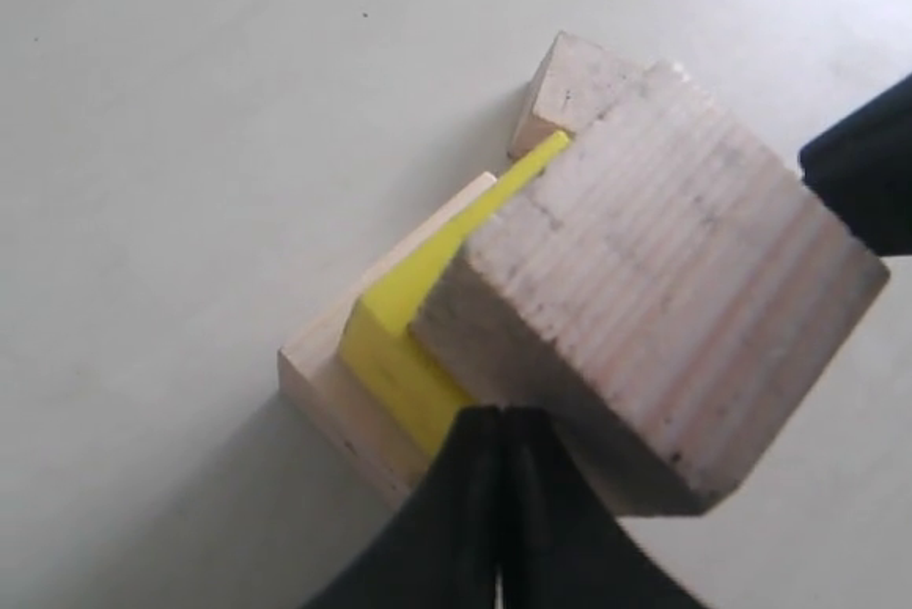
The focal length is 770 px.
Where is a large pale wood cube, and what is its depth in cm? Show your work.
Pixel: (662, 295)
Edges: (527, 188), (785, 419)
Size in the image = sqrt((785 - 527)^2 + (419 - 188)^2) = 346 px
Physical size ≈ 4.8 cm
Distance = focal length * physical size / size in the image = 770 * 4.8 / 346 = 10.7 cm
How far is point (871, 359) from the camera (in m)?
0.340
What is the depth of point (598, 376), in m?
0.102
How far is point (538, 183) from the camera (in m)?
0.108
